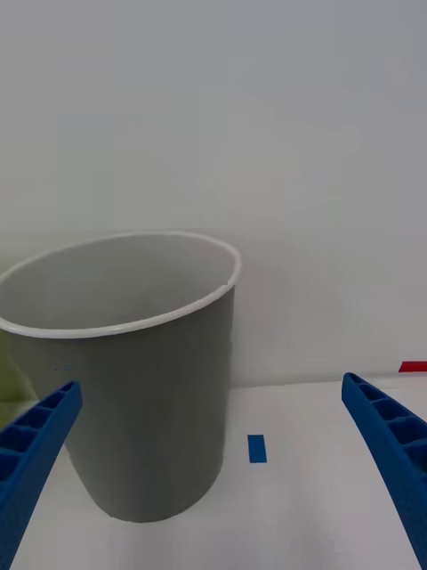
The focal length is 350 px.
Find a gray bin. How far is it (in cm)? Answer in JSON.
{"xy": [133, 374], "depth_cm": 23.1}
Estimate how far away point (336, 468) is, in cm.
36.6
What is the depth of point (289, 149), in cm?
35.8
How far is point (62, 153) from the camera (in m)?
0.349
